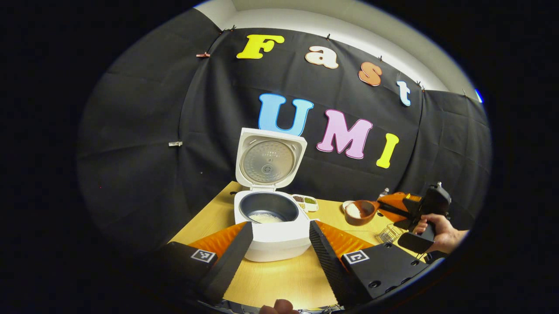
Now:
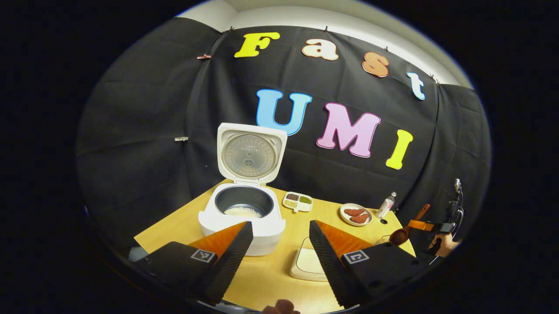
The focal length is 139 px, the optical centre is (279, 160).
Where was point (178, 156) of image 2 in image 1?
[172, 163]
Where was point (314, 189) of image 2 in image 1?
[313, 190]
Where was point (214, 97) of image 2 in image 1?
[212, 99]
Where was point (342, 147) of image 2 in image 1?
[339, 150]
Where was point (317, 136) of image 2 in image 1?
[317, 140]
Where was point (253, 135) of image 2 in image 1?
[276, 141]
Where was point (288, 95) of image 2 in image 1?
[291, 101]
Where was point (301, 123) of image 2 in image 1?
[302, 128]
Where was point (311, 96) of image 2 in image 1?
[313, 102]
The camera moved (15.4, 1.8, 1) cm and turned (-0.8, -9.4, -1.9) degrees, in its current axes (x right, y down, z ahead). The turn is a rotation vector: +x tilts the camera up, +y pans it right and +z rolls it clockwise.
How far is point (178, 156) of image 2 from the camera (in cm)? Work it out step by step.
Match in image 1: (172, 163)
Lens distortion: too large to triangulate
Estimated depth ≈ 82.7 cm
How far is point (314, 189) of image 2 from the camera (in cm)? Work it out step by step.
Match in image 1: (313, 190)
Lens distortion: too large to triangulate
Estimated depth ≈ 86.1 cm
